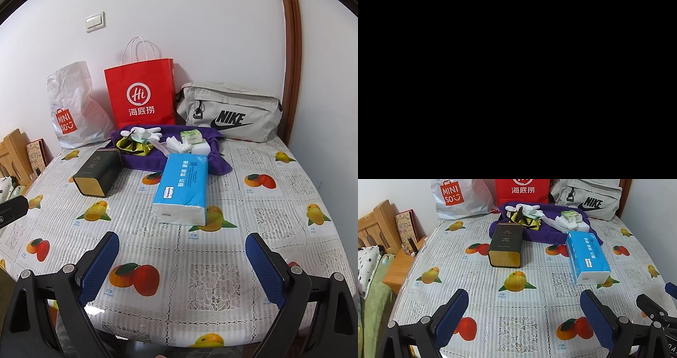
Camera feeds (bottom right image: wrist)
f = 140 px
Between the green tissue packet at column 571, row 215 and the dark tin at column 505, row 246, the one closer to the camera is the dark tin.
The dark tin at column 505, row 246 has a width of 78 millimeters.
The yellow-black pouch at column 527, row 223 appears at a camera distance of 478 millimeters.
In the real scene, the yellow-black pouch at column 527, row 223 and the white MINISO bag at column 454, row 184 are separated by 300 millimeters, point to point.
